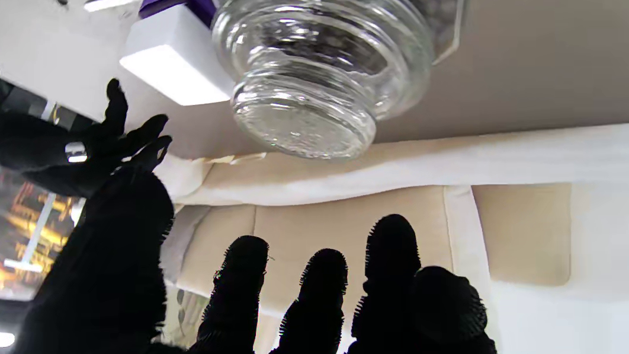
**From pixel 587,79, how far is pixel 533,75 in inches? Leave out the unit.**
1.6

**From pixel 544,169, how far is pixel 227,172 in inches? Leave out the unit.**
25.2

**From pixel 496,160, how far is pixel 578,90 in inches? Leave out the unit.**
3.7

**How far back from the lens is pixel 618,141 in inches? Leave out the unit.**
13.1

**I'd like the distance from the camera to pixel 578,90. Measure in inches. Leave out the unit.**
13.0

